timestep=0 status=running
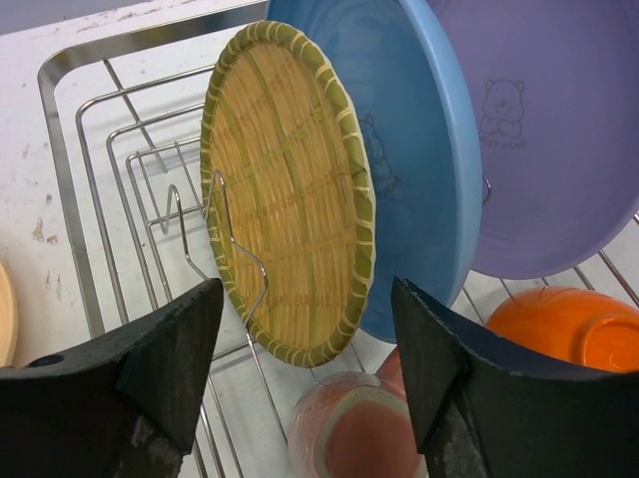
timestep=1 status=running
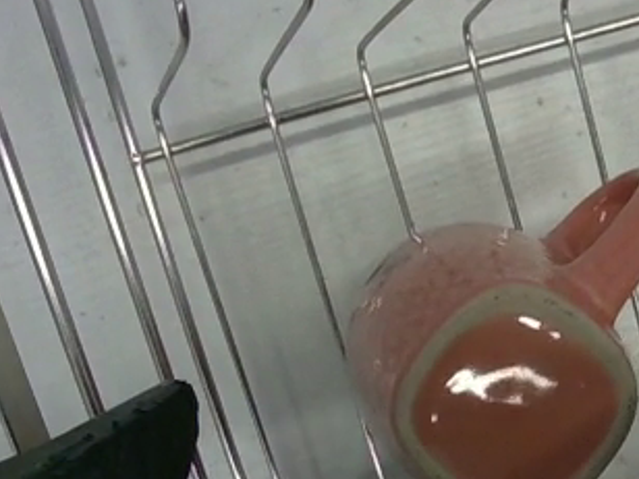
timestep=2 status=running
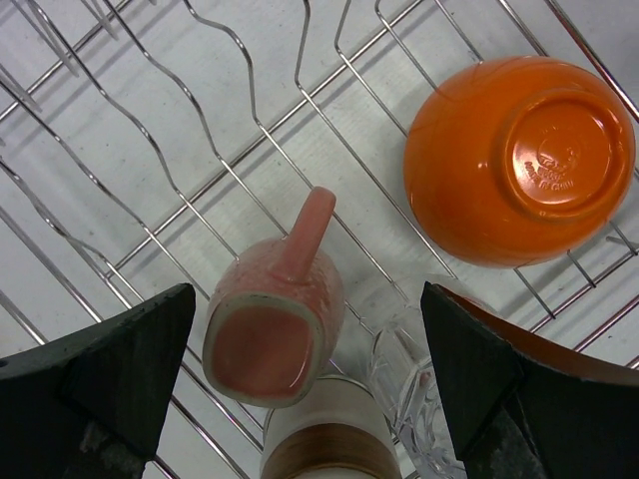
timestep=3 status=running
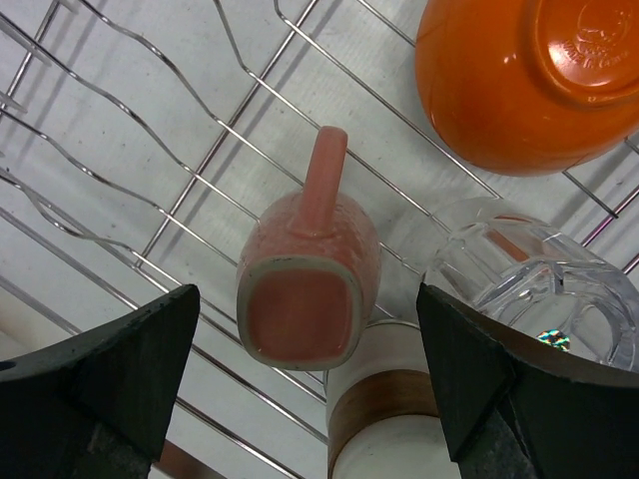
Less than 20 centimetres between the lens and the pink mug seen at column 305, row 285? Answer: yes
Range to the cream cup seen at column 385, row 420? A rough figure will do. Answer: Along the camera's viewing axis, the cream cup seen at column 385, row 420 is 15 centimetres out.
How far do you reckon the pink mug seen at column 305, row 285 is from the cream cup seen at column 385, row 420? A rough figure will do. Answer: The cream cup seen at column 385, row 420 lies at a distance from the pink mug seen at column 305, row 285 of about 7 centimetres.
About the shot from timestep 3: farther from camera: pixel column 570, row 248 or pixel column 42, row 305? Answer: For pixel column 570, row 248 versus pixel column 42, row 305, the deeper object is pixel column 42, row 305.
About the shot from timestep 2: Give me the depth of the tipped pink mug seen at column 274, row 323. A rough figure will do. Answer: The tipped pink mug seen at column 274, row 323 appears at a camera distance of 14 centimetres.
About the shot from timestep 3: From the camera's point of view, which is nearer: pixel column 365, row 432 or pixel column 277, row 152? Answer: Comparing pixel column 365, row 432 and pixel column 277, row 152, the smaller distance from the camera belongs to pixel column 365, row 432.
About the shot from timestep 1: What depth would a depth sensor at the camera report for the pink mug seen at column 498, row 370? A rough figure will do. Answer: The pink mug seen at column 498, row 370 lies at roughly 15 centimetres from the camera.
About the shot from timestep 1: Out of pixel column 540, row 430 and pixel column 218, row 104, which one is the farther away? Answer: Of pixel column 540, row 430 and pixel column 218, row 104, the more distant from the viewpoint is pixel column 218, row 104.
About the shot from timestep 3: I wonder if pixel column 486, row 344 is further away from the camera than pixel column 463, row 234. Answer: no
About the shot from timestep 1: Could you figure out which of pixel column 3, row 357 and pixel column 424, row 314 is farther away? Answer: For pixel column 3, row 357 versus pixel column 424, row 314, the deeper object is pixel column 3, row 357.
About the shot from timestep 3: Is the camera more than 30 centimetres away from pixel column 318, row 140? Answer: no
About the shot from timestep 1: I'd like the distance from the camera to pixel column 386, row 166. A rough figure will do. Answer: The distance from the camera to pixel column 386, row 166 is 26 centimetres.
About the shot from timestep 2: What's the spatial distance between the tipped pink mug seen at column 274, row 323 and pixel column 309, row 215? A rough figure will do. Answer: Measured in 3D, the distance from the tipped pink mug seen at column 274, row 323 to pixel column 309, row 215 is 5 centimetres.
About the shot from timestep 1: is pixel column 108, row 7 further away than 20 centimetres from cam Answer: yes
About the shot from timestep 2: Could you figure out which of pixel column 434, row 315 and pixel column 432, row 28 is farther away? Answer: Of pixel column 434, row 315 and pixel column 432, row 28, the one farther from the camera is pixel column 432, row 28.
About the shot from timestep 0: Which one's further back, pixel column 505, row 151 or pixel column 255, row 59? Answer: Between pixel column 505, row 151 and pixel column 255, row 59, the greater distance from the camera belongs to pixel column 505, row 151.
